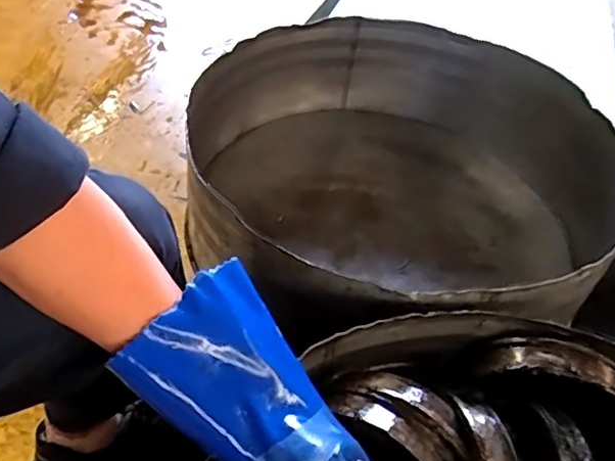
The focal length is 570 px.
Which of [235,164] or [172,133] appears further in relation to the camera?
[172,133]

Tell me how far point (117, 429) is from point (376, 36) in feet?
2.43

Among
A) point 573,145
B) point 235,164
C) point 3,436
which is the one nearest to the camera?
point 3,436

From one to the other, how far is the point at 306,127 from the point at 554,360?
0.65 meters

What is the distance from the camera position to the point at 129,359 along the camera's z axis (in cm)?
36.9

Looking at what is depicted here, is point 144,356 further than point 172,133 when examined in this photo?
No

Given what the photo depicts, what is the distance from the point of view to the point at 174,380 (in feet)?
1.22

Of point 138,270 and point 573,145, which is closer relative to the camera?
point 138,270

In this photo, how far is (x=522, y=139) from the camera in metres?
0.95

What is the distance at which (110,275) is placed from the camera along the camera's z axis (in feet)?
1.21

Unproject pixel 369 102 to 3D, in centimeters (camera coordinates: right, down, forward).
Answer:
(11.4, -24.2, 107.4)

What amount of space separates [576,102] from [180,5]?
1.44 metres

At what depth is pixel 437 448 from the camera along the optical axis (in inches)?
19.08

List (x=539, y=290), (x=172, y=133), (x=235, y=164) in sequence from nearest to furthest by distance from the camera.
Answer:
1. (x=539, y=290)
2. (x=235, y=164)
3. (x=172, y=133)

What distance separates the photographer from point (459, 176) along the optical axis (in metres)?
1.01

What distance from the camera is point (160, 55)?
1.58 m

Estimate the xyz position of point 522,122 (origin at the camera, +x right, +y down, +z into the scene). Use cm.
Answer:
(34.6, -17.7, 94.5)

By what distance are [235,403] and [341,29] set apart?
76.3 cm

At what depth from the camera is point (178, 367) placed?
371mm

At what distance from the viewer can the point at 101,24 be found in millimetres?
1640

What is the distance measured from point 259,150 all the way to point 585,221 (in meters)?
0.53

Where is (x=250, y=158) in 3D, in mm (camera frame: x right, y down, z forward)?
(-102, -127, 998)

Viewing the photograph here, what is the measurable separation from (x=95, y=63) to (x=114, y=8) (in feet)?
1.12
